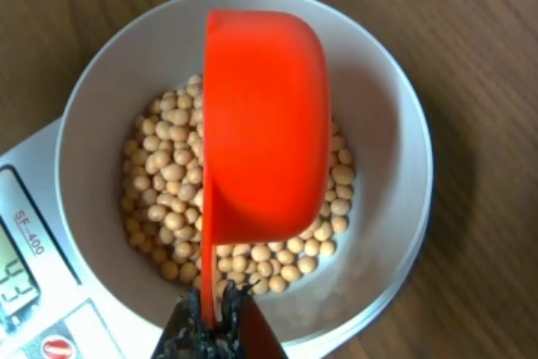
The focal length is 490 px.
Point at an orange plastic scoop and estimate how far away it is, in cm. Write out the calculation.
Location: (268, 117)
Endpoints: (203, 168), (328, 168)
Size in the image = 328 - 203 = 125 px
Actual size ≈ 2.7 cm
Depth = focal length · actual size / size in the image = 490 · 2.7 / 125 = 10.6 cm
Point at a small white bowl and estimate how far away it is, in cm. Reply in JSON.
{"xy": [144, 63], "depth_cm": 18.2}
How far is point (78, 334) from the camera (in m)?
0.21
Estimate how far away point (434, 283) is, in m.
0.22
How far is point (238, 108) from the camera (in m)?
0.10
